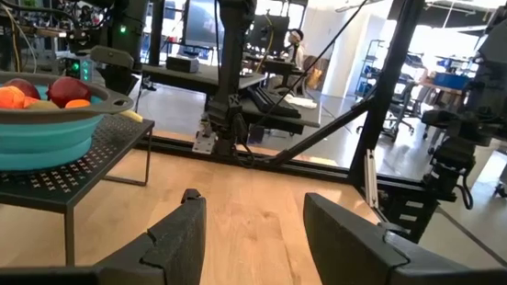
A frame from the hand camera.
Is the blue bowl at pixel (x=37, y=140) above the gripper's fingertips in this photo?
Yes

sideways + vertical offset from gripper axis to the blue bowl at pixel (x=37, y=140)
19.6 cm left; 3.2 cm down

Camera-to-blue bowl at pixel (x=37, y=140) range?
Approximately 28.8 cm

